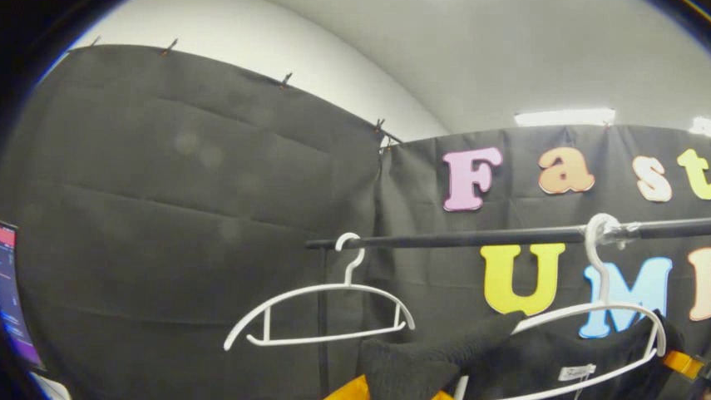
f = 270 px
Estimate the distance from the camera to the surface at column 343, row 162. Measure in cm. No need to be exact. Tell me briefly.

The depth is 123 centimetres.

Give an estimate of the distance between the surface at column 590, row 176 and the rail located at column 516, row 235. Measure in cm. No need to be exact. Tell me briefly.

I'd say 93 centimetres.

Report the point-to-point distance between the surface at column 285, row 331 and the surface at column 506, row 308. Measure in cm. No need to be exact. Tell me briefly.

I'd say 81 centimetres.

what's the real distance the surface at column 343, row 162 to the surface at column 573, row 257
Measure in cm. No need to be exact. Tell me briefly.

Best guess: 107 centimetres.

The surface at column 458, row 172 is how far from the surface at column 556, row 191 (cm)? No need to be exact. Tell me briefly.

Just about 46 centimetres.

ok so the surface at column 590, row 176 and the rail located at column 516, row 235, which one is further away from the camera in this shot
Tell me briefly.

The surface at column 590, row 176 is deeper.

